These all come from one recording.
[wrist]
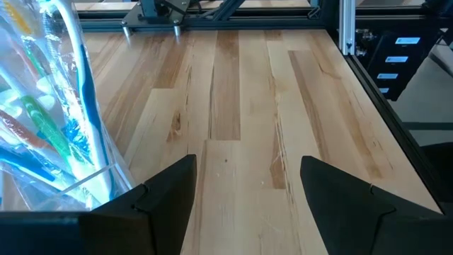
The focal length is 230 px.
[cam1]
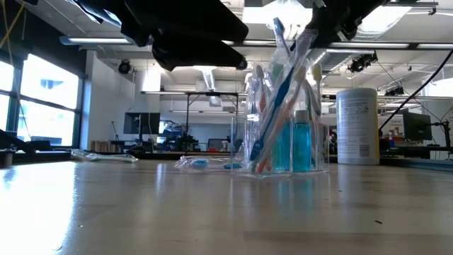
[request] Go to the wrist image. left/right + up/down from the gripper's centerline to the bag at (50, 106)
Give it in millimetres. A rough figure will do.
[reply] left: 139 mm, up: 15 mm
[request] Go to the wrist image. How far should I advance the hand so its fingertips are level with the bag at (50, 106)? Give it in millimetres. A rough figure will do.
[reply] around 63 mm
